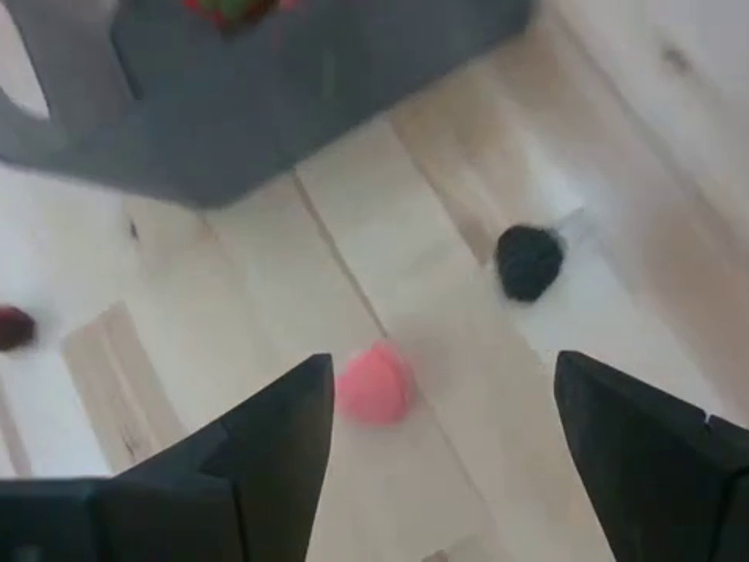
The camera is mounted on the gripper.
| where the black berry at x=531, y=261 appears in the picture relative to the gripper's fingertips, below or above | above |
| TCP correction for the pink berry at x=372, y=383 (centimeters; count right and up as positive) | -1.9, -3.6 |
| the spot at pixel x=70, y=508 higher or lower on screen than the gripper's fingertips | lower |
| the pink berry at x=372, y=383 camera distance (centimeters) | 17.2 |
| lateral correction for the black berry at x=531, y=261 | right |
